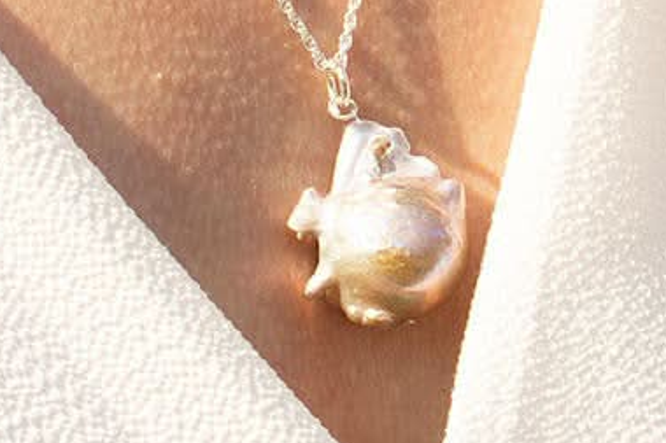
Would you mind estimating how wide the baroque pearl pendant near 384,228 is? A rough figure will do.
Around 0.02 m, I'd say.

